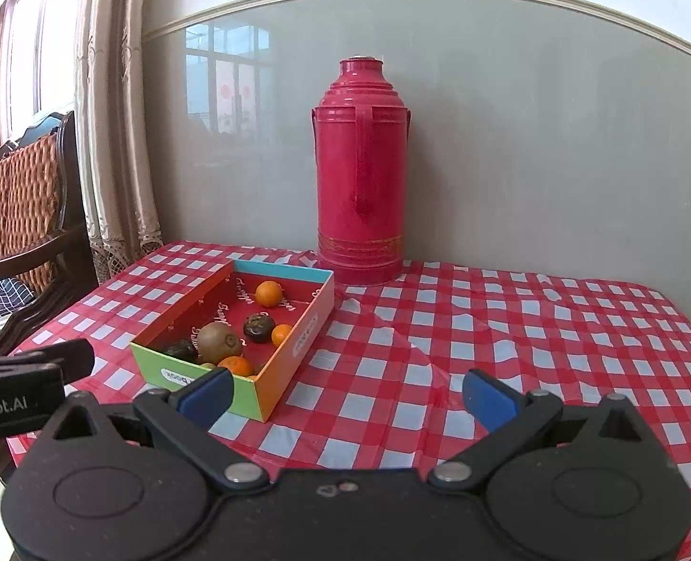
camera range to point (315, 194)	28 in.
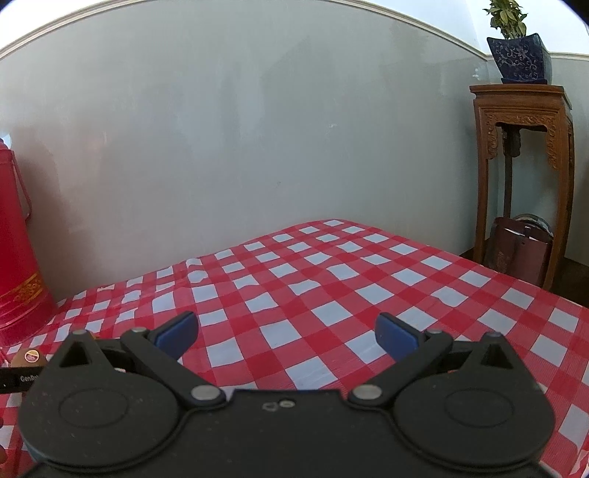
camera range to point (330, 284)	13 in.
